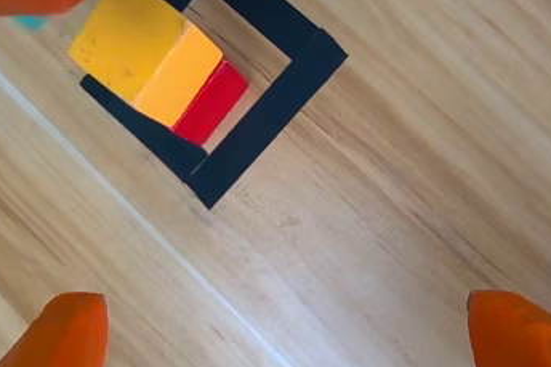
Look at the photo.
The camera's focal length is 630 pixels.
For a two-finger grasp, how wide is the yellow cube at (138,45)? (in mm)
Approx. 52 mm.
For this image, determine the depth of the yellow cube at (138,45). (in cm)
Approx. 24.4 cm.
